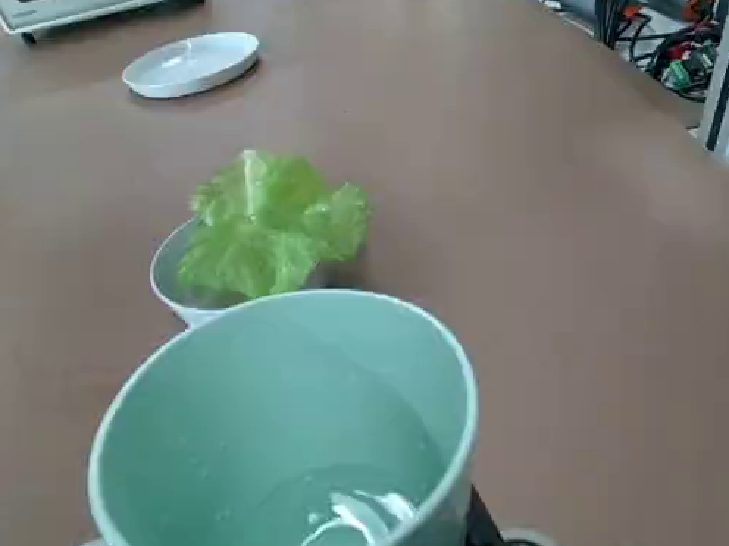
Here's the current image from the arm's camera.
Of the lettuce at pixel (266, 228) and the green cup at pixel (288, 490), which one is farther from the camera?

The lettuce.

If I'm looking through this camera, how far away is the smaller grey dish at pixel (168, 278)?

368mm.

Distance of the point at (691, 380) from the lens?

294mm.

How far off is the point at (410, 455) from whoever took this picture?

145mm.

Taking depth into account, what's the distance between the lettuce at pixel (266, 228) and the point at (566, 35)?

489mm.

depth check: the point at (125, 317) vs the point at (551, 52), which is farther

The point at (551, 52).

How far is the point at (156, 389) from me, looking through this camera?

124mm.

does the point at (197, 486) sit further than 100mm away from the lens
Answer yes or no.

Yes.

